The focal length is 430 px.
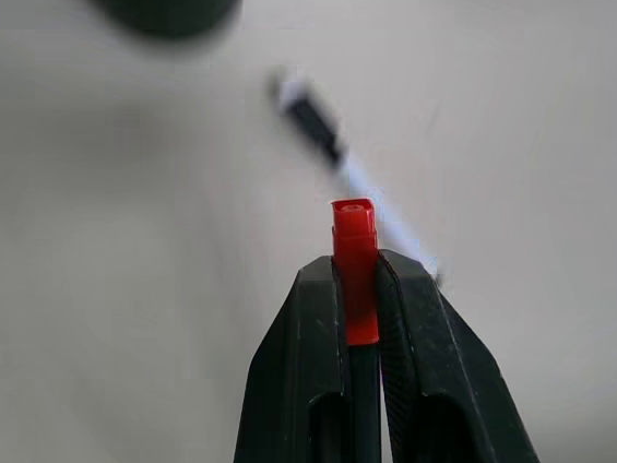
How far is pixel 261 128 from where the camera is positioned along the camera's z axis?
17.6 centimetres

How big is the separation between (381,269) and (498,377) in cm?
3.2

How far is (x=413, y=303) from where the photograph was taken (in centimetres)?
7.3

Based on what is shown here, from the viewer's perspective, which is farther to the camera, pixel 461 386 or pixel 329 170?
pixel 329 170

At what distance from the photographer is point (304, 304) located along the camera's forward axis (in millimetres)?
74

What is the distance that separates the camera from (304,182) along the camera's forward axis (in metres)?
0.180

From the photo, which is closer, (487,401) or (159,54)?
(487,401)

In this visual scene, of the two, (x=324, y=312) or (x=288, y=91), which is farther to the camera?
(x=288, y=91)

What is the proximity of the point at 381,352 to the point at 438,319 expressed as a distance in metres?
0.016

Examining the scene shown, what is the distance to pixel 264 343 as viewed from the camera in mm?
70

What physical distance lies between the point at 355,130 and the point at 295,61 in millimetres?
38

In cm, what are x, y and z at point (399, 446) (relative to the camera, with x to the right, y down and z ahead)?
(1.4, 3.4, 6.8)

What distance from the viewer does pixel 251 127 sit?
0.175 meters

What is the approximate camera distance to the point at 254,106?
17.5cm

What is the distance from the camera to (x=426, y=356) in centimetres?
6.3

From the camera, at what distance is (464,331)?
0.068m

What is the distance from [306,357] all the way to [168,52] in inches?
5.87

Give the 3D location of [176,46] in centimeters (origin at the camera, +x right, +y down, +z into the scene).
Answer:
(-5.2, -7.4, 17.0)

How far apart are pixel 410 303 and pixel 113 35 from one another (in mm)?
159

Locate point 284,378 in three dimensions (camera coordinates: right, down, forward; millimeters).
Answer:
(-3, 21, 63)

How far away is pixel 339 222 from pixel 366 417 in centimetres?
4.5
